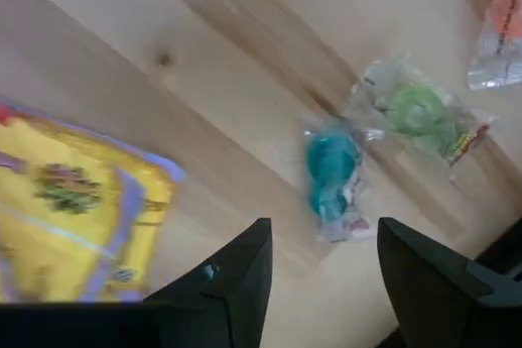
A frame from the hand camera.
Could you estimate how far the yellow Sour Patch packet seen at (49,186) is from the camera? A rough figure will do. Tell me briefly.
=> 13 centimetres from the camera.
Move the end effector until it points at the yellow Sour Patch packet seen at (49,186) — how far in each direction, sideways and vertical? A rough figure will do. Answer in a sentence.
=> Go 11 centimetres left and 1 centimetre up.
